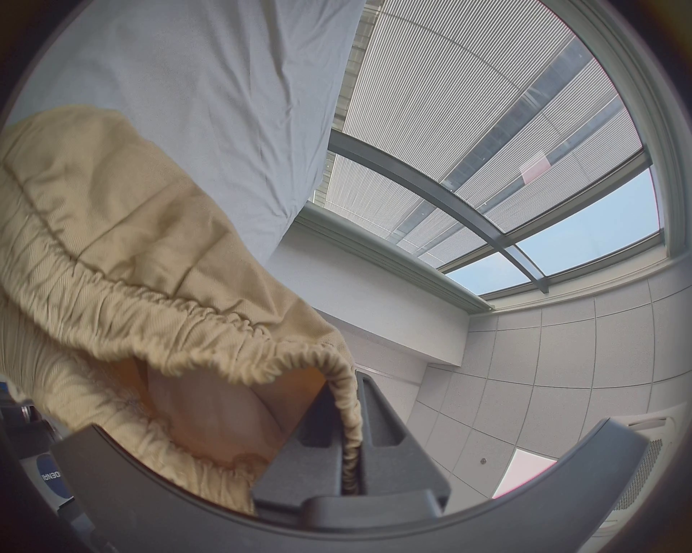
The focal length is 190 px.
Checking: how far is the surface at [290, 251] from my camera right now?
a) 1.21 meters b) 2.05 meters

b

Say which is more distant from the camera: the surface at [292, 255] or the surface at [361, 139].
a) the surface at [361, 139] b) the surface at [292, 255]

b

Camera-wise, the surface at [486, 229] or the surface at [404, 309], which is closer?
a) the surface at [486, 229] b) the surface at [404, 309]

a

